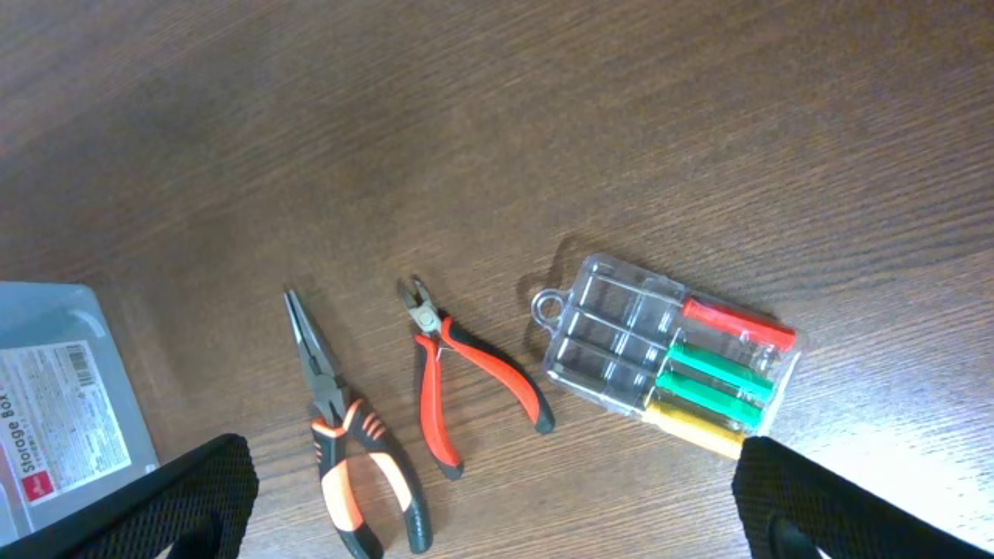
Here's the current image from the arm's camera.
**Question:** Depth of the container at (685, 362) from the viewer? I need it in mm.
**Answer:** The depth is 253 mm.

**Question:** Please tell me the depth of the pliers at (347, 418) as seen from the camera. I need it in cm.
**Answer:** Close to 28.3 cm.

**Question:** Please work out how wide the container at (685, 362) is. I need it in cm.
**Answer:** The container at (685, 362): about 7.0 cm.

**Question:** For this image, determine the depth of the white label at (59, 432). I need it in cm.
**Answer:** 26.3 cm or so.

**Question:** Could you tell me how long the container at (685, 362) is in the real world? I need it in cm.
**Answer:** Roughly 13.2 cm at its longest.

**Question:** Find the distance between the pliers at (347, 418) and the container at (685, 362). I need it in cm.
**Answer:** I'd say 18.5 cm.

